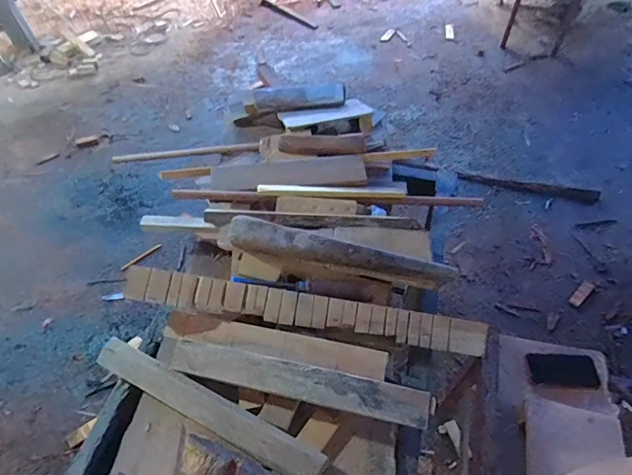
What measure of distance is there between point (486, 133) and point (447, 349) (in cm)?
170.2

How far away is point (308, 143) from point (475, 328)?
0.530m

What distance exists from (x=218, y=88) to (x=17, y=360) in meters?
1.730

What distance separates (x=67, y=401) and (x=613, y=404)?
58.90 inches

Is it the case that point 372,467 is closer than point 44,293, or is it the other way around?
point 372,467

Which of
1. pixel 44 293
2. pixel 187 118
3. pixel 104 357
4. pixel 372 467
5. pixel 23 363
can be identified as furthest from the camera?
pixel 187 118

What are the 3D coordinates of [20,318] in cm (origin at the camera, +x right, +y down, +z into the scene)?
(-107.8, 29.5, 152.4)

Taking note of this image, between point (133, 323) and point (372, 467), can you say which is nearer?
point (372, 467)

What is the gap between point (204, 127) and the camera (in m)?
2.198

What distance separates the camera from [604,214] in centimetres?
175.9

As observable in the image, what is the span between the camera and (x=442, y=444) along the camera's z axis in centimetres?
122.0

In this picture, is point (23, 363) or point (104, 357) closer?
point (104, 357)

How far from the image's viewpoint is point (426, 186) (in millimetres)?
1032

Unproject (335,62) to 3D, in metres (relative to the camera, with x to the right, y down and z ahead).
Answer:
(0.129, -1.141, 2.733)

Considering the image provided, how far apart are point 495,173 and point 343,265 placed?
1.487 metres

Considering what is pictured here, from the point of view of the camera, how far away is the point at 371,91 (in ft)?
8.162

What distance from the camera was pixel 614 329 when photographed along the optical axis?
1.397 m

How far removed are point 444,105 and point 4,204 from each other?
2307 millimetres

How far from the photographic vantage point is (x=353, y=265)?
0.768 meters

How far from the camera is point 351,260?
2.499 feet

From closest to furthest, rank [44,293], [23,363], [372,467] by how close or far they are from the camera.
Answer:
1. [372,467]
2. [23,363]
3. [44,293]

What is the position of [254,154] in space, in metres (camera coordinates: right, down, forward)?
(-0.150, -0.201, 1.011)

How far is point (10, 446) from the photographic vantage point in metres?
1.238
